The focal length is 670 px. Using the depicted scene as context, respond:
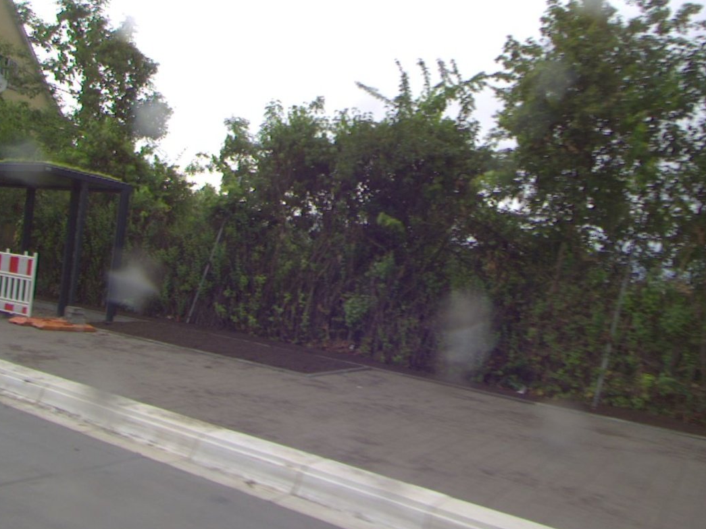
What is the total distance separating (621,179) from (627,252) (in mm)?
1218

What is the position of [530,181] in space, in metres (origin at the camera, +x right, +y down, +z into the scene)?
(2.68, -1.20, 10.20)

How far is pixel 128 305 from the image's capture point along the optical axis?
44.7 ft

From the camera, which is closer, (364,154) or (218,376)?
(218,376)

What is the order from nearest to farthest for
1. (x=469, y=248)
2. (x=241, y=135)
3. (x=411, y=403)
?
(x=411, y=403)
(x=469, y=248)
(x=241, y=135)

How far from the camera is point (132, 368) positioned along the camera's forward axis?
7.79 m

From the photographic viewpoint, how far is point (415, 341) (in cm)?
1066

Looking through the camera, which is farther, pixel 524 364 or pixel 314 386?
pixel 524 364

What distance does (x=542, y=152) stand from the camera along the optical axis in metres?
10.2

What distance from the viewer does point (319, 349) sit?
1119 cm

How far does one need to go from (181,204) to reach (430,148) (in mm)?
7409

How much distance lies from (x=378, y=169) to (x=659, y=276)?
4694mm

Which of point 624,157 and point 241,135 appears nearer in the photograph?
point 624,157

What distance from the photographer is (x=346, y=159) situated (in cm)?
1222

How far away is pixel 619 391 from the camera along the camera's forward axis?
884cm

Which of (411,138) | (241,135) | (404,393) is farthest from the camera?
(241,135)

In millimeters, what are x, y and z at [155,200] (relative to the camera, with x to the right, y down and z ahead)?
(-4506, -1415, 15152)

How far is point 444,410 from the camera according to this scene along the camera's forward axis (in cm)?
757

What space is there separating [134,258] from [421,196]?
6.35 m

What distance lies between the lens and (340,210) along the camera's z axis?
39.0 feet

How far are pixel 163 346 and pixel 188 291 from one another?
3.53m

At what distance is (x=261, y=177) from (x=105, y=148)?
3.89 m

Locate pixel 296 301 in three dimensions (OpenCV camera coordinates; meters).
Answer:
(-1.02, 0.64, 11.97)
